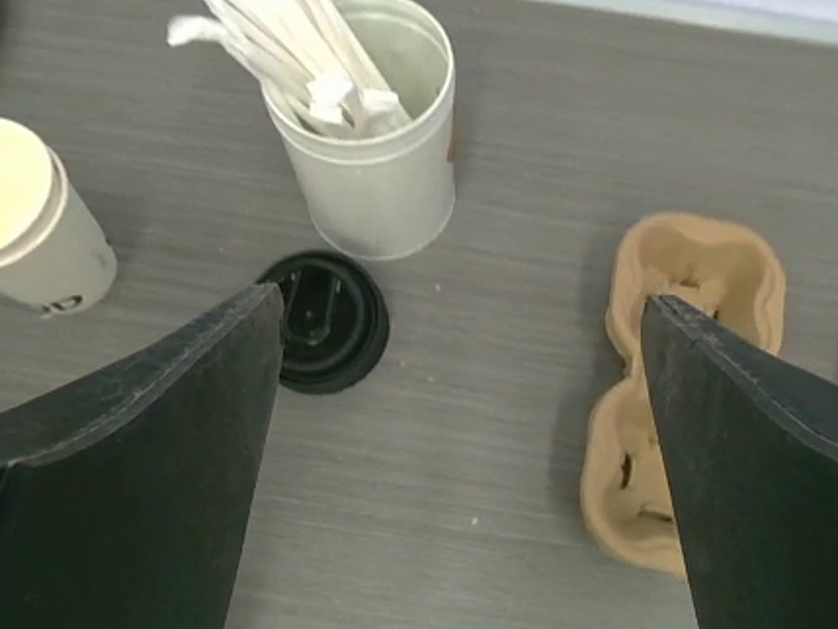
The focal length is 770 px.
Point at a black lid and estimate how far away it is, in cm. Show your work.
Location: (336, 323)
Edge pixels: (312, 250), (343, 388)
Apparent size = √((343 − 312)² + (388 − 250)²) = 141 px
Actual size ≈ 8.8 cm
Depth = focal length × actual size / apparent size = 770 × 8.8 / 141 = 48.1 cm
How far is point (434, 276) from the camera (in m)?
0.529
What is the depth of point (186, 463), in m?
0.102
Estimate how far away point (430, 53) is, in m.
0.461
